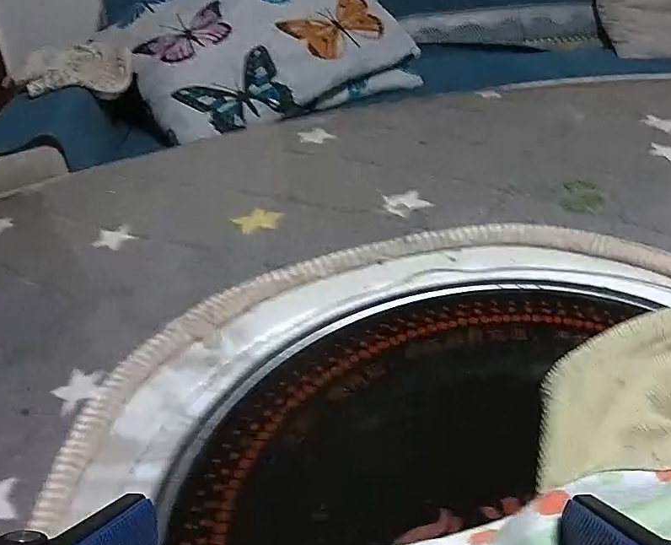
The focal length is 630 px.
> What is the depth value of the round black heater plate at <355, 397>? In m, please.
0.215 m
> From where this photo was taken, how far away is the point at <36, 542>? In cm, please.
9.6 cm
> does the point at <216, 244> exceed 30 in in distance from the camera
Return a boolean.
False
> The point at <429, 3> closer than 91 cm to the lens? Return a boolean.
False
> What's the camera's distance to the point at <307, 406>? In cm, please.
21.4 cm
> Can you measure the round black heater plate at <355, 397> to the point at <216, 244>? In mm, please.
128 mm
